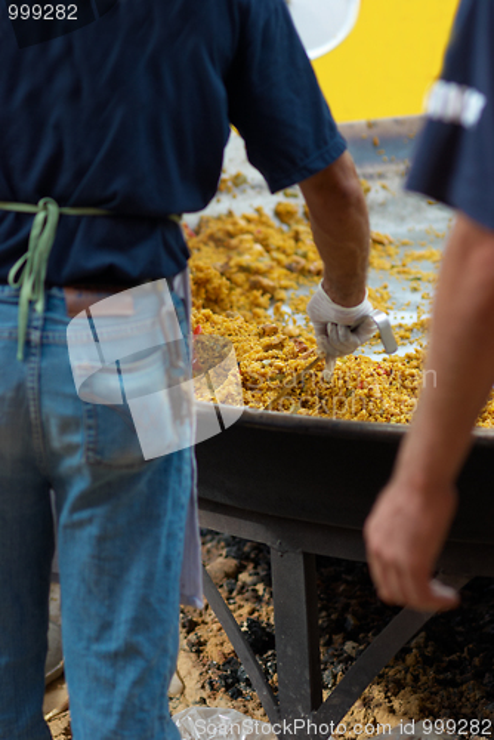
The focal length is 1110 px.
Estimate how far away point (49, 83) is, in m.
1.143
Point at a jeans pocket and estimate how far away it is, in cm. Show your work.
Pixel: (122, 416)
Opposite edges: (101, 465), (182, 304)
Size in the image = √((182 − 101)² + (465 − 304)²) = 180 px
True size ≈ 19.1 cm
Distance = focal length × true size ÷ size in the image = 1110 × 19.1 ÷ 180 = 117.8 cm
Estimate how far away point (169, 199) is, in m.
1.169
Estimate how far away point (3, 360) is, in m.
1.158
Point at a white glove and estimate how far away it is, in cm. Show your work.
Pixel: (339, 327)
Opposite edges: (321, 283), (330, 379)
Size in the image = √((330 − 321)² + (379 − 283)²) = 96 px
True size ≈ 13.6 cm
Distance = focal length × true size ÷ size in the image = 1110 × 13.6 ÷ 96 = 157.2 cm
